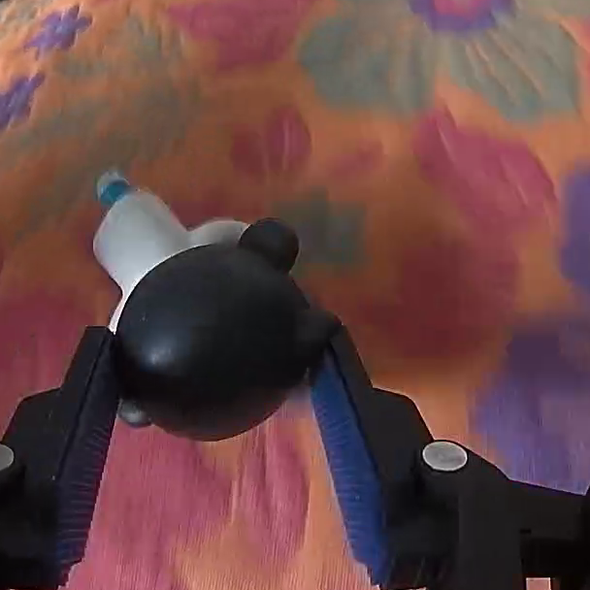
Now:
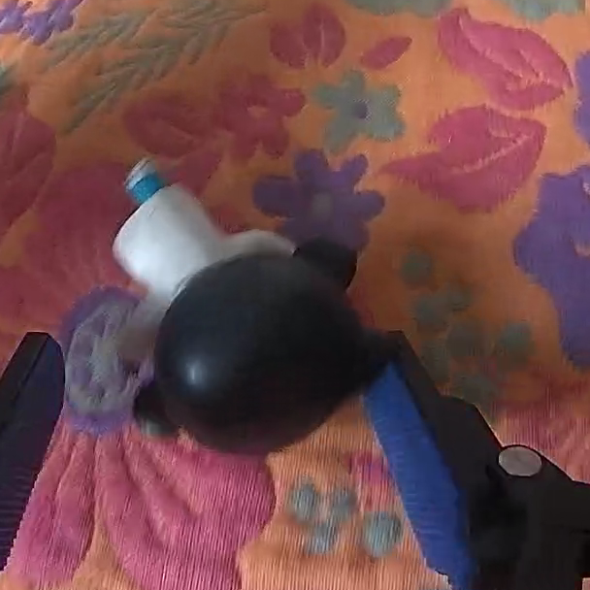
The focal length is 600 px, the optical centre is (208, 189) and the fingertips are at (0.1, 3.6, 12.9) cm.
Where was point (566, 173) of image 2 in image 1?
[540, 319]
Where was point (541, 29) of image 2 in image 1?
[529, 136]
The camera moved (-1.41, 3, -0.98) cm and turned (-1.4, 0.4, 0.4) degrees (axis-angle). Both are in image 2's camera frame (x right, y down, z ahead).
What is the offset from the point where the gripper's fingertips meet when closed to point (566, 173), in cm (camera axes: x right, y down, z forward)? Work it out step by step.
In image 1: (540, 319)
Lens distortion: too large to triangulate
Depth by eye: about 13.1 cm
Right of the camera: about 9.0 cm
Down from the camera: about -0.4 cm
Offset = (right, down, depth) - fingertips = (9.0, -0.4, 13.1) - (0.1, 3.6, 12.9) = (8.9, -4.0, 0.2) cm
Would the fingertips close on that exact spot? no
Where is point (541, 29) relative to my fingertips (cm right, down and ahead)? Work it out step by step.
In image 1: (529, 136)
Lens distortion: too large to triangulate
Depth by eye: about 15.9 cm
Right of the camera: about 10.2 cm
Down from the camera: about -4.9 cm
Offset = (right, down, depth) - fingertips = (10.2, -4.9, 15.9) - (0.1, 3.6, 12.9) = (10.1, -8.5, 3.0) cm
Would the fingertips close on that exact spot? no
